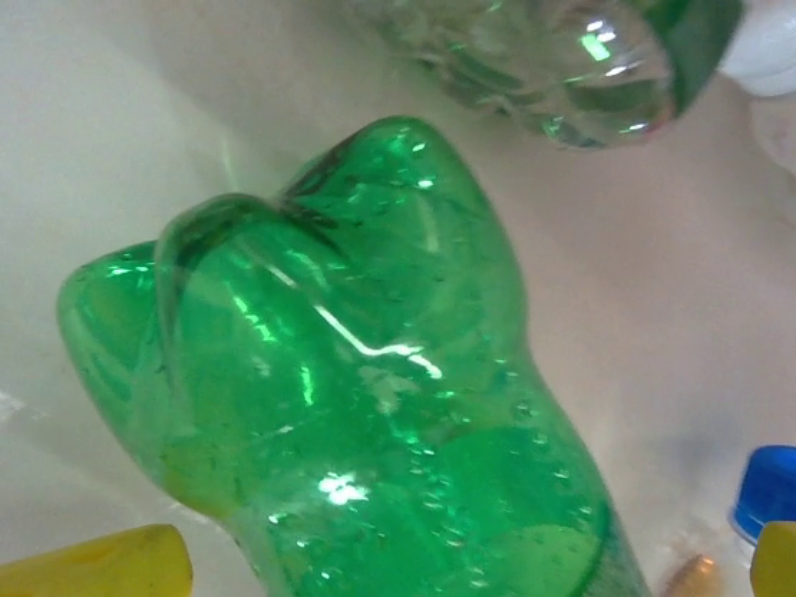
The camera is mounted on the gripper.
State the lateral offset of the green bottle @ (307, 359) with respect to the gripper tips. Left: 2 cm.
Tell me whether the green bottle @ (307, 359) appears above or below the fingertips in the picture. Above.
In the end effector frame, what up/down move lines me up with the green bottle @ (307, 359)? Up: 4 cm.
